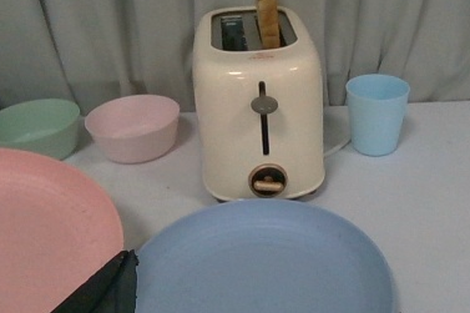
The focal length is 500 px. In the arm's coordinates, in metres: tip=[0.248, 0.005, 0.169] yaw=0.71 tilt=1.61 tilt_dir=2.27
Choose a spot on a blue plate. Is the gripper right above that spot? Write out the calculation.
Blue plate: pixel (261, 304)
Spot straight below the gripper: below the image
Gap right in the image ≈ -0.031 m
Gap up in the image ≈ 0.225 m
Image right, in the arm's axes = (cos(yaw), sin(yaw)) = (cos(0.71), sin(0.71)) = (0.758, 0.652)
Image up, in the arm's axes = (-sin(yaw), cos(yaw)) = (-0.652, 0.758)
Move = gap right * image right + gap up * image up = -0.031 * (0.758, 0.652) + 0.225 * (-0.652, 0.758) = (-0.170, 0.150) m
New position = tip + move = (0.248, 0.005) + (-0.170, 0.150) = (0.078, 0.155) m
Distance to move = sqrt((-0.170)^2 + 0.150^2) = 0.227 m
Lined up (within 0.02 m)? 0.227 >= 0.02, so no
